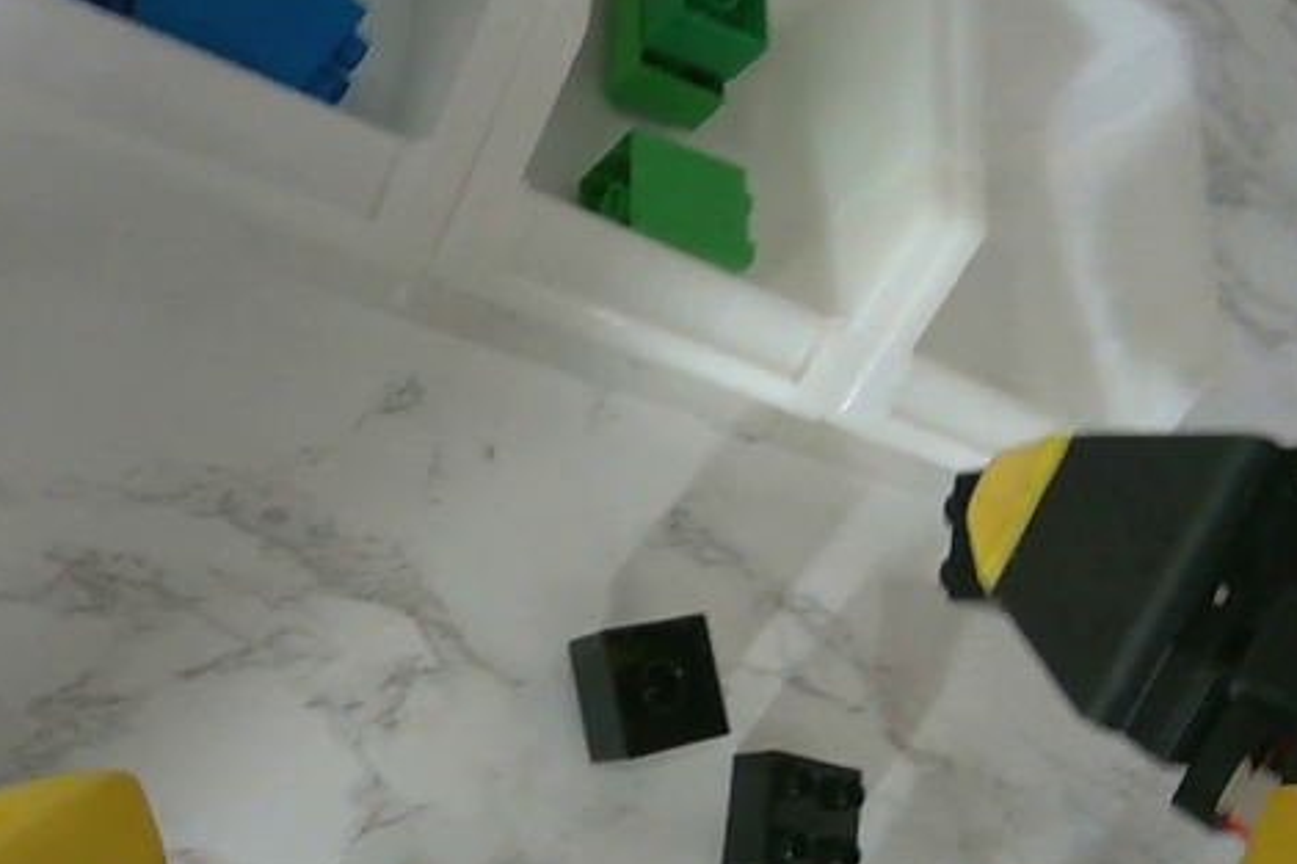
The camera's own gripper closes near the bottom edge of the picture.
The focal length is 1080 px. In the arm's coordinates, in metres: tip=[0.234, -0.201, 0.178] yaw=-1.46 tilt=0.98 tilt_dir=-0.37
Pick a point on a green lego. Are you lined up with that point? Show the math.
Green lego: at (658, 186)
Going straight down, the gripper lands at: (250, 837)
Offset right in the image ≈ 0.075 m
Offset up in the image ≈ 0.169 m
Image right, in the arm's axes = (cos(yaw), sin(yaw)) = (cos(-1.46), sin(-1.46)) = (0.111, -0.994)
Image up, in the arm's axes = (-sin(yaw), cos(yaw)) = (0.994, 0.111)
Move = offset right × image right + offset up × image up = 0.075 × (0.111, -0.994) + 0.169 × (0.994, 0.111) = (0.176, -0.056) m
New position = tip + move = (0.234, -0.201) + (0.176, -0.056) = (0.410, -0.257) m
Distance to move = √(0.176² + (-0.056)²) = 0.185 m
Lined up (within 0.02 m)? 0.185 ≥ 0.02, so no
